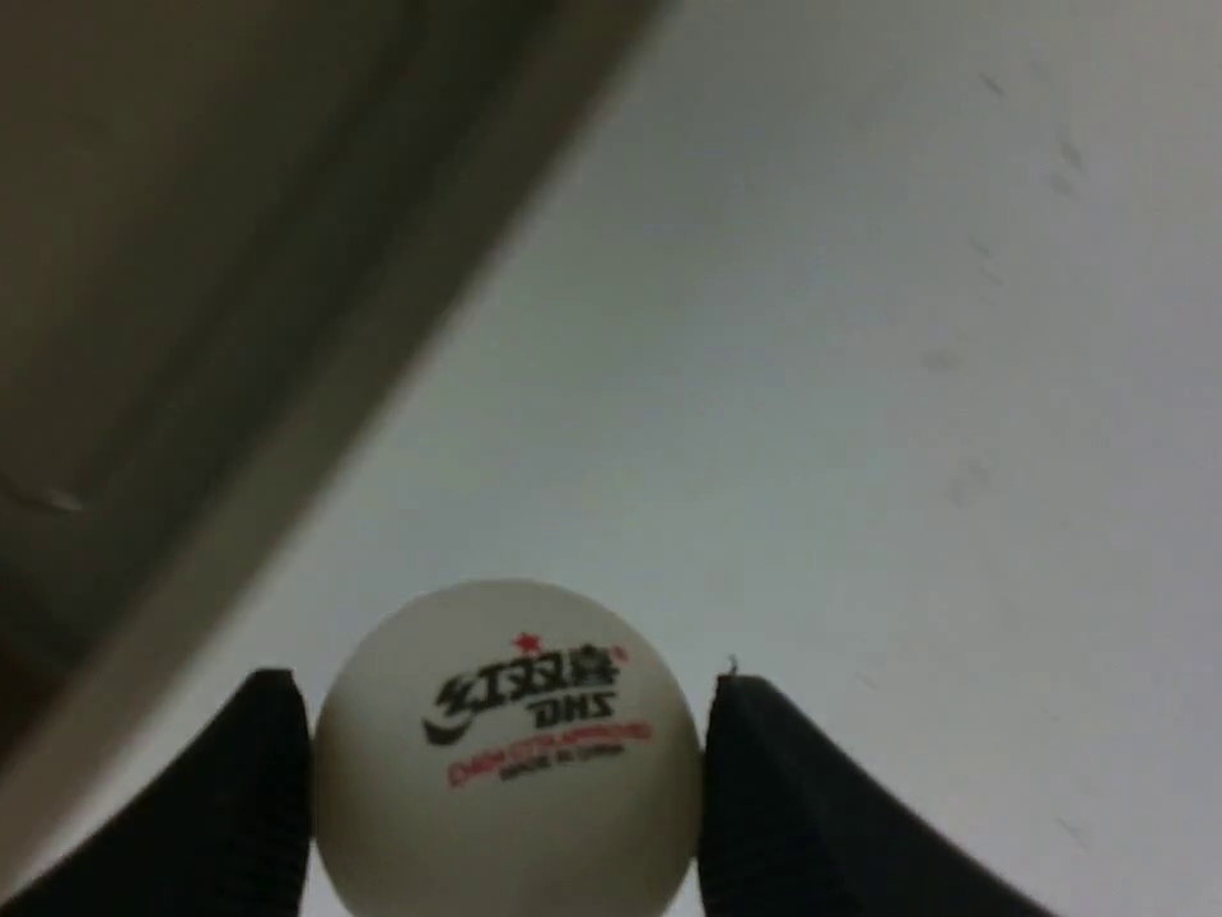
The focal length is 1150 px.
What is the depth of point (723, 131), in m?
0.281
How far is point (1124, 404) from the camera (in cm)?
27.5
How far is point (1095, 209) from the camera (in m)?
0.277
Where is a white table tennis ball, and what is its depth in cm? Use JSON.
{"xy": [505, 789], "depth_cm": 9.4}
